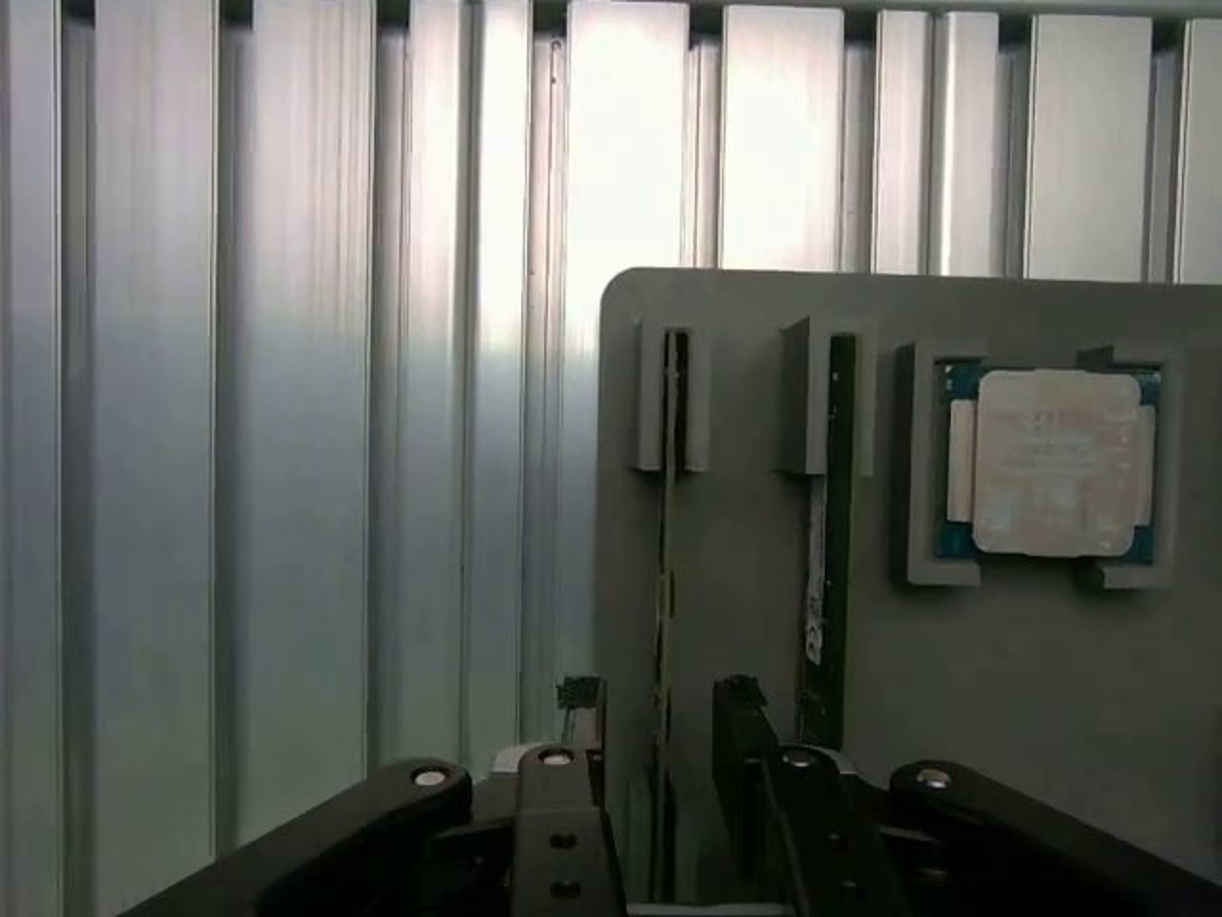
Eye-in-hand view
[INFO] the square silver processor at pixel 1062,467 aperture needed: 42 mm.
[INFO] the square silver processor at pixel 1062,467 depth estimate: 173 mm.
